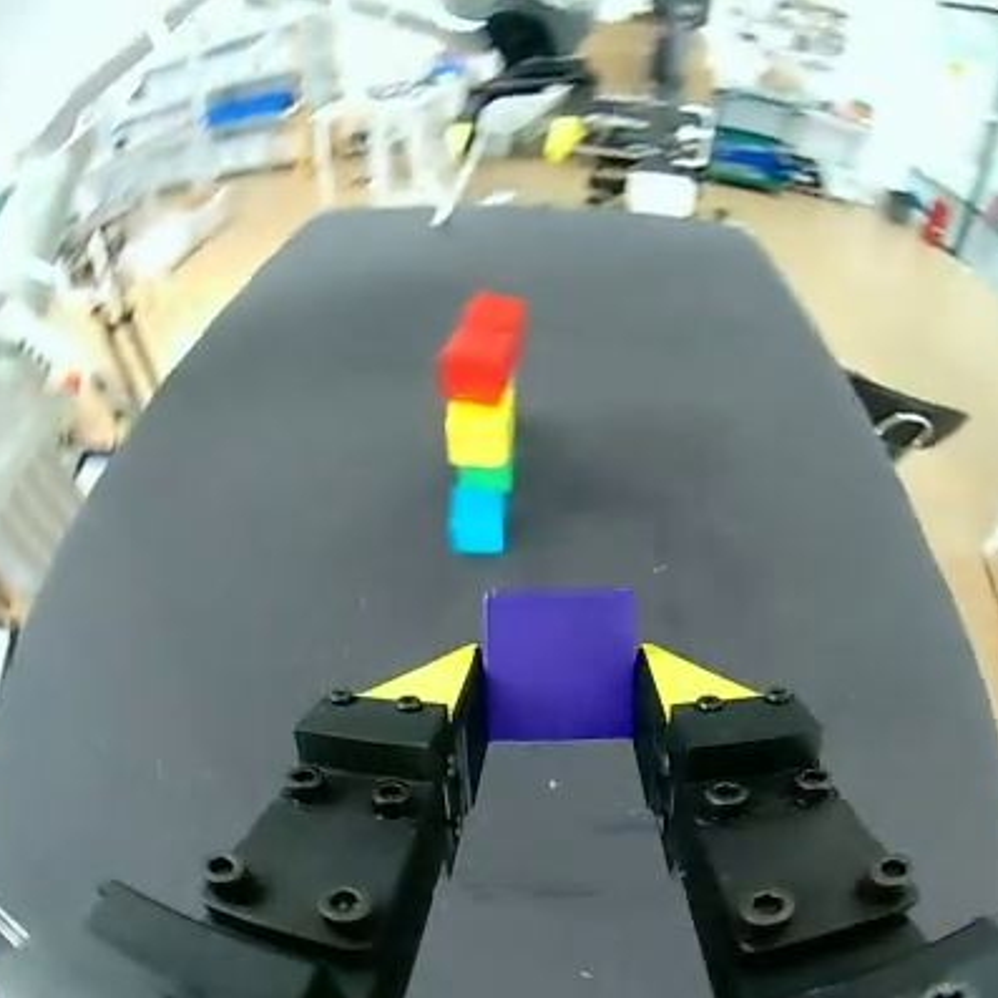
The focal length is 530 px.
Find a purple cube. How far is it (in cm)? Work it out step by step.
Position in the image: (559, 662)
Edges: (483, 664), (632, 664)
Size in pixels = 632 − 483 = 149 px
True size ≈ 3.3 cm
Depth = focal length × true size / size in pixels = 530 × 3.3 / 149 = 11.7 cm
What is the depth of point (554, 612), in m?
0.12
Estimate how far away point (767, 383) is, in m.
0.46
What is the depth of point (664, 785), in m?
0.08
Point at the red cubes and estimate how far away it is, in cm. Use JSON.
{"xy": [481, 350], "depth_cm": 26.1}
